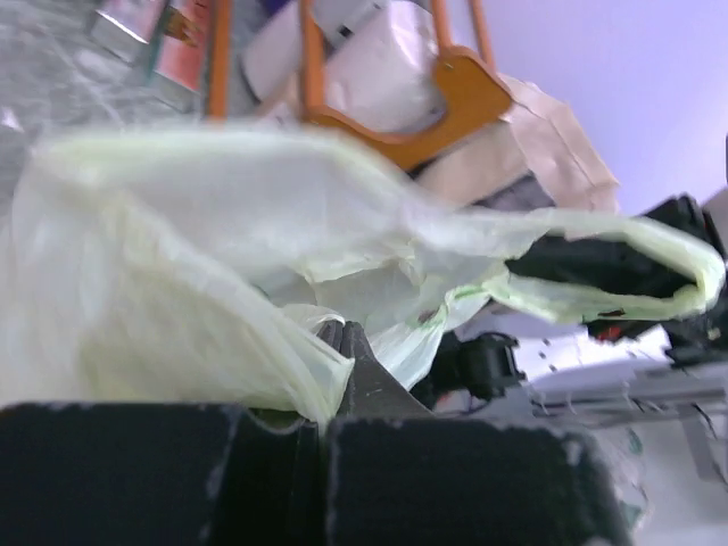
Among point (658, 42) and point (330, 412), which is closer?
point (330, 412)

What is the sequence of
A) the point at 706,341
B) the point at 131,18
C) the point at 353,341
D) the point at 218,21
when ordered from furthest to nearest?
the point at 218,21
the point at 131,18
the point at 706,341
the point at 353,341

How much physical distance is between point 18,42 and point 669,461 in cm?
115.6

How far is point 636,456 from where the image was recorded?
858 mm

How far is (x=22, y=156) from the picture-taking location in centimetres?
39.0

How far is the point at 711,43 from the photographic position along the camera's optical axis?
592mm

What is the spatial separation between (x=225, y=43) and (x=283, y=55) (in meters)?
0.100

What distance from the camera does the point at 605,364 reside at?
582 mm

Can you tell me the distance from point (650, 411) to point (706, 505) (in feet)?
0.692

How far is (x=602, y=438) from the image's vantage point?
0.871 meters

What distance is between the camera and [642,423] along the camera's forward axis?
0.866 metres

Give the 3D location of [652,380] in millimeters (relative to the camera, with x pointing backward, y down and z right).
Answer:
(-819, 194, 539)

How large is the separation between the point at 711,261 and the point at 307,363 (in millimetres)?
278

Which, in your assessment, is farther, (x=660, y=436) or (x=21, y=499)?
(x=660, y=436)

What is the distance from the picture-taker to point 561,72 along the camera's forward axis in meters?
0.698

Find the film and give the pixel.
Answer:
(205, 228)

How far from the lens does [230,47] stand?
59.4cm

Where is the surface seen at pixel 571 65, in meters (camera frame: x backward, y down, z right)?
(-0.686, -0.328, 0.326)
